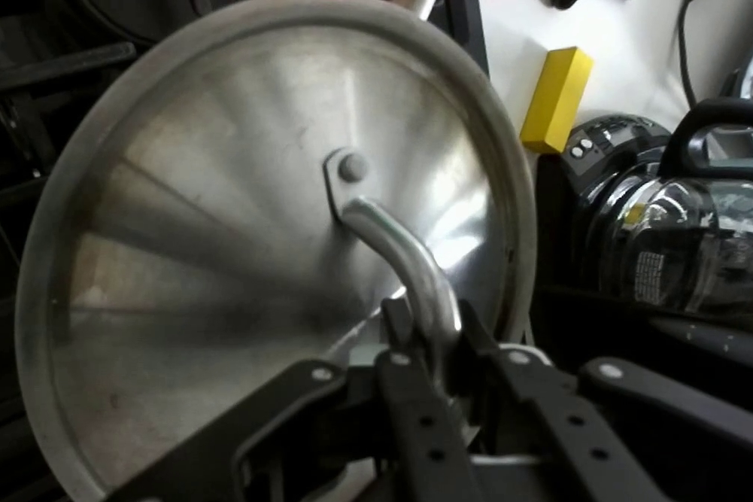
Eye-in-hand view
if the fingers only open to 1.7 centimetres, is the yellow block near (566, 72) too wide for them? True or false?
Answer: True.
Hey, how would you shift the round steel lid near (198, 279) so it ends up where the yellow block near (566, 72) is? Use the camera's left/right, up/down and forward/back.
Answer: Right: 23.3 centimetres, then up: 16.6 centimetres, then forward: 28.7 centimetres.
